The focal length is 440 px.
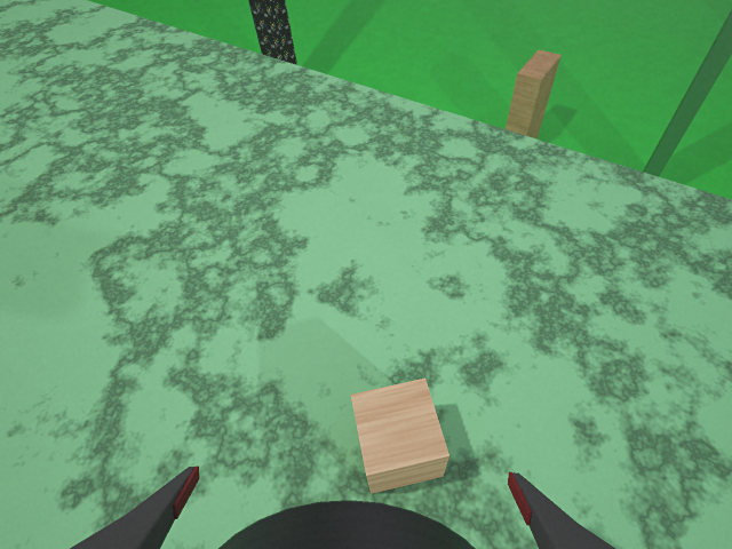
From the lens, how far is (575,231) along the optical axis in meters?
0.380

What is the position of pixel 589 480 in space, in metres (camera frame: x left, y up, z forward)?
(-0.133, -0.123, 0.261)

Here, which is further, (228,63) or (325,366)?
(228,63)

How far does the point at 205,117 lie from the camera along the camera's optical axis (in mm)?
527

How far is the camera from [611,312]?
1.081 feet

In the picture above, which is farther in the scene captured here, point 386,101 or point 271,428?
point 386,101

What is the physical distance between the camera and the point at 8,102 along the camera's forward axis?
1.898ft

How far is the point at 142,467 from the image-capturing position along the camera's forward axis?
28.3 centimetres

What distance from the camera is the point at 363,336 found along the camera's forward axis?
0.330m

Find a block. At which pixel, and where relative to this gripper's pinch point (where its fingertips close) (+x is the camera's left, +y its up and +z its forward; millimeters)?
(399,436), offset (-23, -18, 85)

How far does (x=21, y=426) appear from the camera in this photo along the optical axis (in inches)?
12.00

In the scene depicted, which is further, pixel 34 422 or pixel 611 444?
pixel 34 422

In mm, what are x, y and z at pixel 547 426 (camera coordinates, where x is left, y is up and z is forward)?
(-117, -98, 282)

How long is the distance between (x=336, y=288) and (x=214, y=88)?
0.369 metres

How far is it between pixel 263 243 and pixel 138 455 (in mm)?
191

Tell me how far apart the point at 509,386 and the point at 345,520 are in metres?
0.240

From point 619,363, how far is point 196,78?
588 millimetres

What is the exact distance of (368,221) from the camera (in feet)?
1.324
